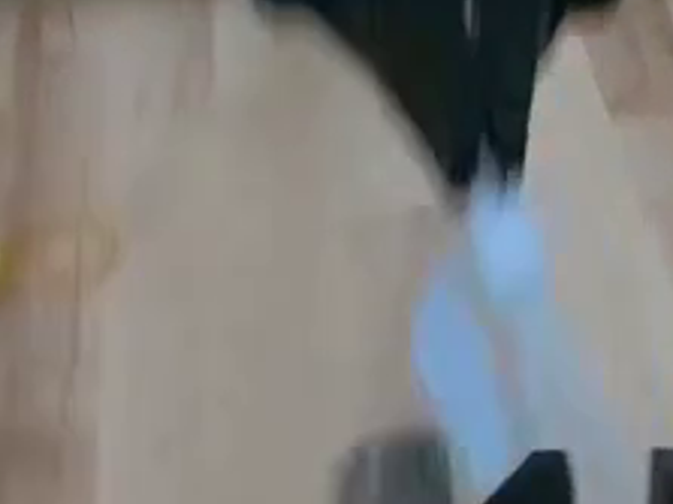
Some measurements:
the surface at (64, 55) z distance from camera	0.476m
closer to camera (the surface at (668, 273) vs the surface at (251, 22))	the surface at (668, 273)
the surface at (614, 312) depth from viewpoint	0.375m
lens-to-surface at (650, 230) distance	0.404m
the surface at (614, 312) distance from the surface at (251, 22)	0.231m
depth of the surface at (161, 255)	0.399m
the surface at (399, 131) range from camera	0.442m
